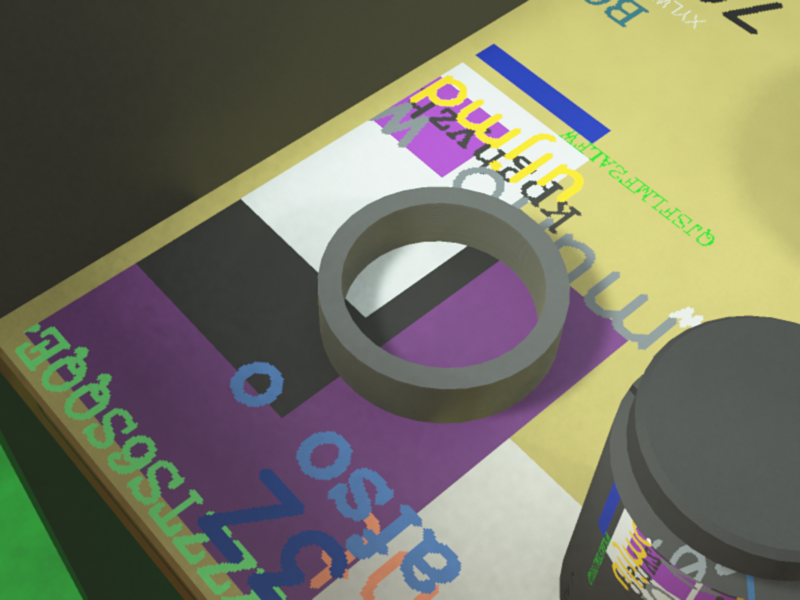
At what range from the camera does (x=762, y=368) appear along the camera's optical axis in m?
0.289

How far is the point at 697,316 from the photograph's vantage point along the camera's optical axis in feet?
1.460

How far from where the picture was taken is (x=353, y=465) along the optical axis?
403 millimetres

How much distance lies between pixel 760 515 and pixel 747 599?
24 mm

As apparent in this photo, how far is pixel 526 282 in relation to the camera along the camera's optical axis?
17.68 inches

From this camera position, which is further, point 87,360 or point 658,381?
point 87,360

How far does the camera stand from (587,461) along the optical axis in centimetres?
40.6

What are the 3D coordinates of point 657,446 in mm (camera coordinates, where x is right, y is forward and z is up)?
(62, 275, -35)

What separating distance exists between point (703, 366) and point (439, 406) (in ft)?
0.434

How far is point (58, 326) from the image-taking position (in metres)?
0.434

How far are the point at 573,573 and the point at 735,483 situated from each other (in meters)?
0.091

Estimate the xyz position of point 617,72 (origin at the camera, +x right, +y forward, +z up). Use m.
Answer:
(0.100, 0.525, 0.105)

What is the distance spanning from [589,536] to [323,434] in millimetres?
120

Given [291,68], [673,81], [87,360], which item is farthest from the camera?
[673,81]

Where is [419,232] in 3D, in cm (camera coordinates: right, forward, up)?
(0.8, 45.7, 2.7)

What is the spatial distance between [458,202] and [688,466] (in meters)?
0.194

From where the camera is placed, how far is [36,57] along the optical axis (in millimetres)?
367

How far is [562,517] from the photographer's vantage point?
393 mm

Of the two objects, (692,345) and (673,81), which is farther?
(673,81)

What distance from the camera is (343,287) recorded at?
43.4cm

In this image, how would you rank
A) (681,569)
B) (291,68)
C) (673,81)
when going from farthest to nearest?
(673,81) > (291,68) > (681,569)

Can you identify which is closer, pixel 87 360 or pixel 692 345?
pixel 692 345
